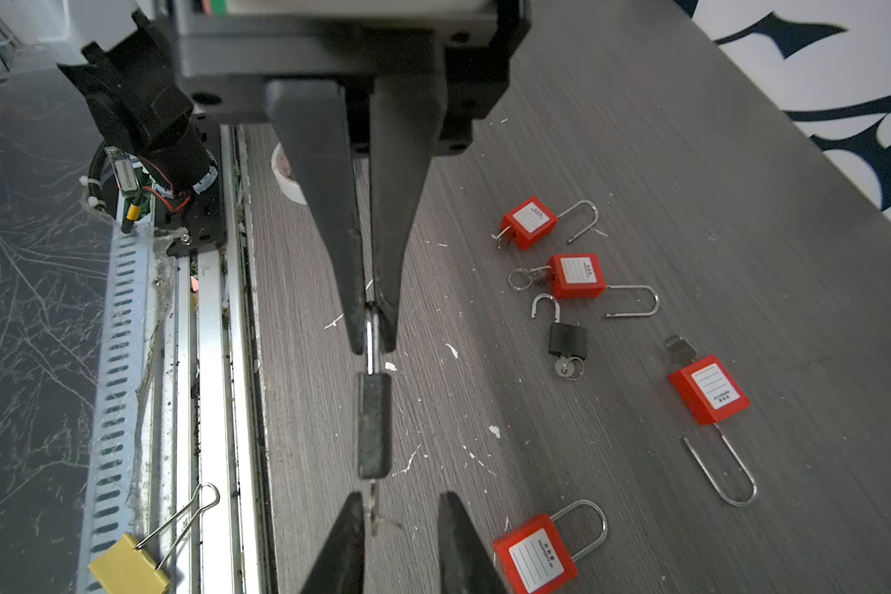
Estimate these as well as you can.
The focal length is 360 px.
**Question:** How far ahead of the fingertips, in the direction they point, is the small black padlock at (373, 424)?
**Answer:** Roughly 1.7 cm.

